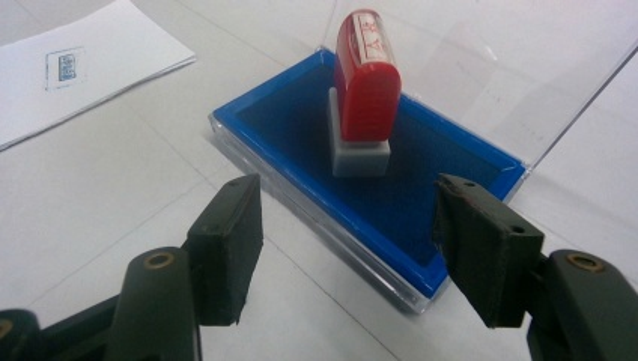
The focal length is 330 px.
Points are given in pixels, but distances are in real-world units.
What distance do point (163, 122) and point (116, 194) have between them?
0.050 meters

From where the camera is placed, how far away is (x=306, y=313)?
12.8 centimetres

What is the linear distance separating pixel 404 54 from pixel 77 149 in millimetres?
209

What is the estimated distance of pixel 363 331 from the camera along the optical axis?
0.125 metres

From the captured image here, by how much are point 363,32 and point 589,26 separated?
0.245 meters

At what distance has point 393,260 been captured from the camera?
12.4 cm

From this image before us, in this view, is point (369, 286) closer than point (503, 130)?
Yes

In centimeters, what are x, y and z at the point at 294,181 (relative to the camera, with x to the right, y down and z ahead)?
(-1.1, 0.1, 14.6)

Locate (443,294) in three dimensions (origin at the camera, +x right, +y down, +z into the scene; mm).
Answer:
(52, 47, 135)

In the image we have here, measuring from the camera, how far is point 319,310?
0.129m

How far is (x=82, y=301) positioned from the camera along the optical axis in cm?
12.9

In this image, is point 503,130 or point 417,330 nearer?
point 417,330

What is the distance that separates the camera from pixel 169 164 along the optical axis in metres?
0.169

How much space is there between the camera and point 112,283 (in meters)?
0.133

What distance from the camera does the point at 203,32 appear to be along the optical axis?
241mm

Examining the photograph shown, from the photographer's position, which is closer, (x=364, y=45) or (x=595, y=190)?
(x=364, y=45)

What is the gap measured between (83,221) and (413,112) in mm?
168

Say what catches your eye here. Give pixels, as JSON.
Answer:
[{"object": "clear case", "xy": [452, 173]}]
